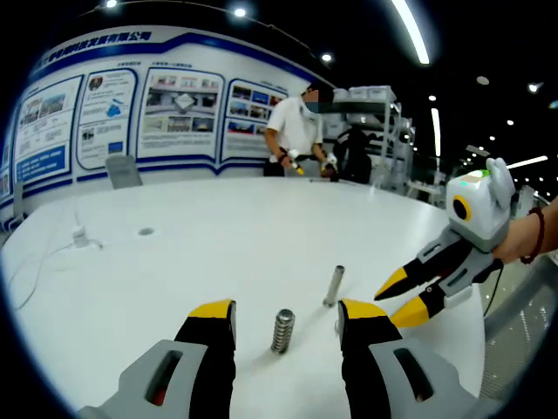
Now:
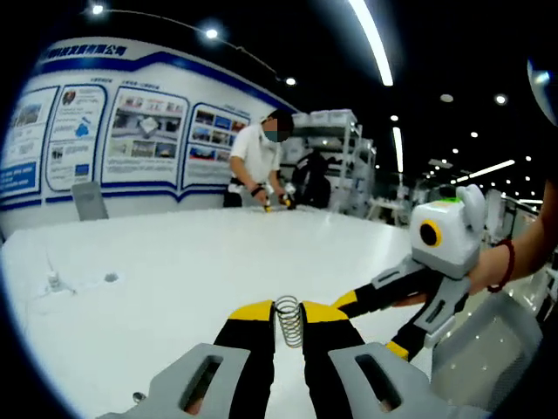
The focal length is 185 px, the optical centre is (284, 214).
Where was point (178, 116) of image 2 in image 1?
[214, 92]
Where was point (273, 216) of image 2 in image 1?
[314, 186]
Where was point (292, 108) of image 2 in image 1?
[329, 85]
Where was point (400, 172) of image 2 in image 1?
[438, 156]
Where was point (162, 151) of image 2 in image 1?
[200, 125]
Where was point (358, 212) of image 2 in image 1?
[398, 192]
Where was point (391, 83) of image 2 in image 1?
[427, 62]
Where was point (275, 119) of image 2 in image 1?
[316, 90]
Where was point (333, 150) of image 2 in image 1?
[372, 128]
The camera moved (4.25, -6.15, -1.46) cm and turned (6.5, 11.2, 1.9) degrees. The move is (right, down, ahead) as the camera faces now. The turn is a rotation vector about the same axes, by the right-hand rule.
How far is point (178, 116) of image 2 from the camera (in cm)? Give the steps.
Match in image 1: (214, 92)
Lens distortion: too large to triangulate
Estimated depth ≈ 166.6 cm
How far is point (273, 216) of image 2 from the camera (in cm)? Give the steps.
Match in image 1: (314, 186)
Lens distortion: small
Without the rotation = (314, 186) rotated by (-6.5, -11.2, -1.9) degrees = (277, 207)
Disparity in y = 207 - 216 = -9 px, too small to triangulate
Estimated depth ≈ 115.9 cm
